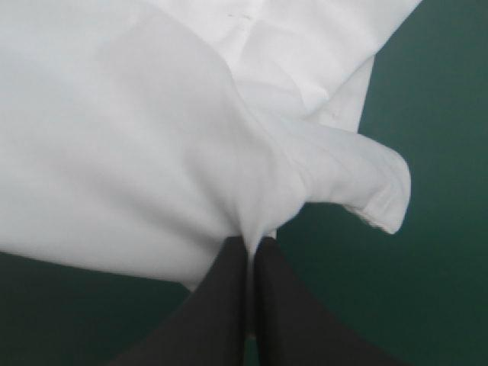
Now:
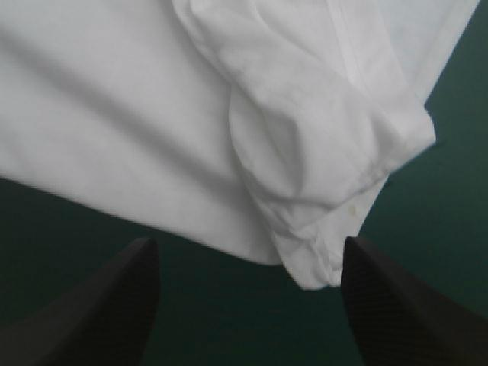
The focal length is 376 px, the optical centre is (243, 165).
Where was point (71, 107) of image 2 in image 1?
out of view
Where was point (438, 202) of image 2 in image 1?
[307, 266]
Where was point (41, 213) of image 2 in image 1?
out of view
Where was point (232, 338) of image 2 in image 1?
out of view
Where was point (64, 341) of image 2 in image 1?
on the gripper
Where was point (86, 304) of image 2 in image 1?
on the gripper
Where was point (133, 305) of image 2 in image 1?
on the gripper
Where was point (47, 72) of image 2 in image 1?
out of view
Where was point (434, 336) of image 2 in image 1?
on the gripper
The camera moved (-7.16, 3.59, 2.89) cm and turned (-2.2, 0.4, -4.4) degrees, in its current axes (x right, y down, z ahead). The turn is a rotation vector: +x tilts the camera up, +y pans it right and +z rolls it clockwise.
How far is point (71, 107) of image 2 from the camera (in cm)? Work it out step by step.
Match in image 1: out of view, so can't triangulate
Estimated depth ~ 20.3 cm
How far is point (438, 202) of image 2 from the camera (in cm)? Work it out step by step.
Match in image 1: (307, 266)
Lens distortion: small
With the camera's turn undone = (307, 266) rotated by (2.2, -0.4, 4.4) degrees = (296, 255)
Disparity in x = 296 - 438 = -142 px
Pixels from centre = 296 - 243 = 53 px
Depth = (focal length * move right - pixels from centre * move ahead) / disparity = (376 * (-7.16) - 53 * 2.89) / (-142) = (-2692.16 - 153.17) / (-142) = -2845.33 / (-142) = 20.0 cm
